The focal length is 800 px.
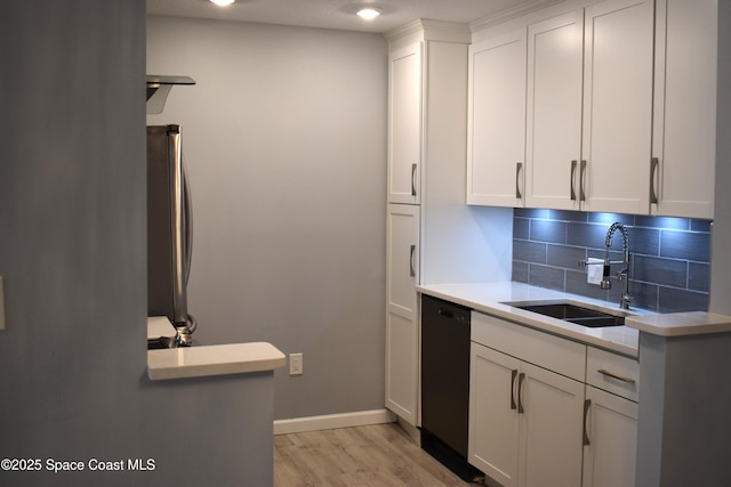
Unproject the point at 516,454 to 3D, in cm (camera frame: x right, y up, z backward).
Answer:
(65, -91, -345)

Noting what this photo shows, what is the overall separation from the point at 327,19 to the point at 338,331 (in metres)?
1.74

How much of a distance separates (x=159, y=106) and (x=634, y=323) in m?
1.97

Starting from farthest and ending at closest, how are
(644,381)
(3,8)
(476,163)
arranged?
(476,163) → (644,381) → (3,8)

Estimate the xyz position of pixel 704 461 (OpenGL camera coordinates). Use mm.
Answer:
(1085, -699, -2568)

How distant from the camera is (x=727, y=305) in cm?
264

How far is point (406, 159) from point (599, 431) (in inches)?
77.3

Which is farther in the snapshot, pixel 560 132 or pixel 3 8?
pixel 560 132

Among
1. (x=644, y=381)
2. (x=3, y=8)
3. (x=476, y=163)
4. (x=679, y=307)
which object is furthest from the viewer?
(x=476, y=163)

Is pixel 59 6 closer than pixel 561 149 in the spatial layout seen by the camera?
Yes

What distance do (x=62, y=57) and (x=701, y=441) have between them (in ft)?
7.17

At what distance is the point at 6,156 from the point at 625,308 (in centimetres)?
262

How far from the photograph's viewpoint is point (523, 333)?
338 cm

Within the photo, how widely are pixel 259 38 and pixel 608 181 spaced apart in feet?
6.79

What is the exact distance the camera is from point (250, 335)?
14.5ft

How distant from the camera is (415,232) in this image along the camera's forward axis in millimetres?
4301

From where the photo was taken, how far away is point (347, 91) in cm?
453

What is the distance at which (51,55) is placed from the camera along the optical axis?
179cm

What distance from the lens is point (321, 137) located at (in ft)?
14.8

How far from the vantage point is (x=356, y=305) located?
15.3 ft

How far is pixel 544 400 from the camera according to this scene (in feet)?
10.7

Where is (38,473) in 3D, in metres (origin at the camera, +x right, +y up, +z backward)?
(-0.76, -0.53, -1.85)

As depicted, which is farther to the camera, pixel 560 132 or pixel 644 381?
pixel 560 132
